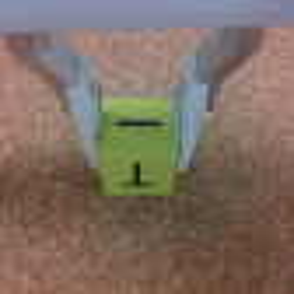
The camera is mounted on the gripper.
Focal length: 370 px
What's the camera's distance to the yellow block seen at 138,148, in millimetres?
roughly 165 mm
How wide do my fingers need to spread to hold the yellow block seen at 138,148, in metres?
roughly 0.035 m
